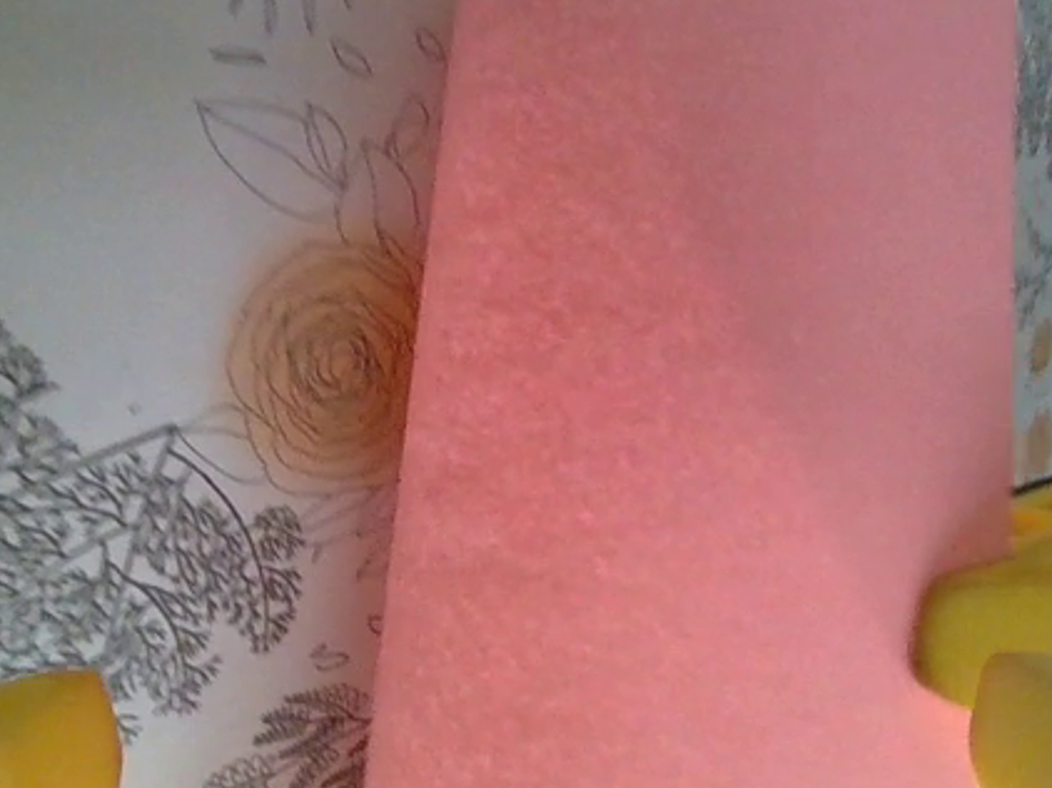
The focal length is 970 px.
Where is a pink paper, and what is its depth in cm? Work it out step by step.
Location: (706, 440)
Endpoints: (415, 396), (1008, 410)
Apparent size = √((1008 − 415)² + (410 − 396)²) = 593 px
True size ≈ 8.2 cm
Distance from the camera = focal length × true size ÷ apparent size = 970 × 8.2 ÷ 593 = 13.4 cm
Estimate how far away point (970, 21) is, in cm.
12.9
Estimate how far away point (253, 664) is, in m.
0.152
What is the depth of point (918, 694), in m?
0.133
